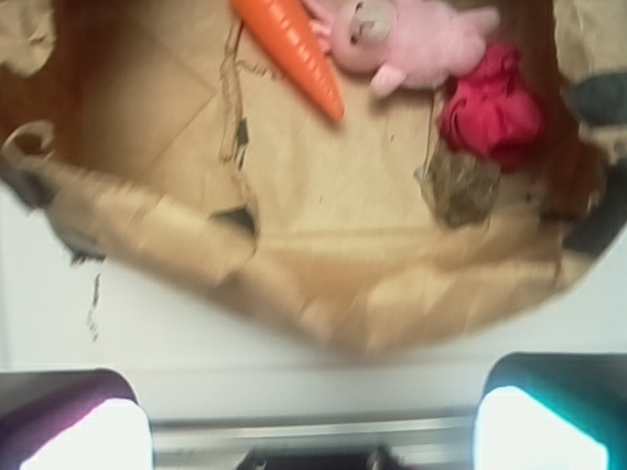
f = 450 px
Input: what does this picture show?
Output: a robot gripper's view of a white surface with torn, crumpled brown paper or cardboard holding an orange carrot, a pink plush toy, a crumpled red-pink item and a rough brownish lump.
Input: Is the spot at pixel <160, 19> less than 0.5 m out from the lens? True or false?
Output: True
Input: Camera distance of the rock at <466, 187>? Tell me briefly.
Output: 0.209 m or so.
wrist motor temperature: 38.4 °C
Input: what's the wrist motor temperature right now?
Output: 38.4 °C
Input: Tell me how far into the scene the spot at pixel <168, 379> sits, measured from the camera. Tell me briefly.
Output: Approximately 0.231 m.
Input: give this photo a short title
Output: toys and a rock on torn brown paper
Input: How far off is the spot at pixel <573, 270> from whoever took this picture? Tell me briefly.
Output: Depth: 0.123 m.
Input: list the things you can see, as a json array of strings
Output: ["orange carrot", "pink plush toy", "crumpled red-pink item", "rough brown lump", "torn brown paper or cardboard", "white surface", "gripper fingers"]
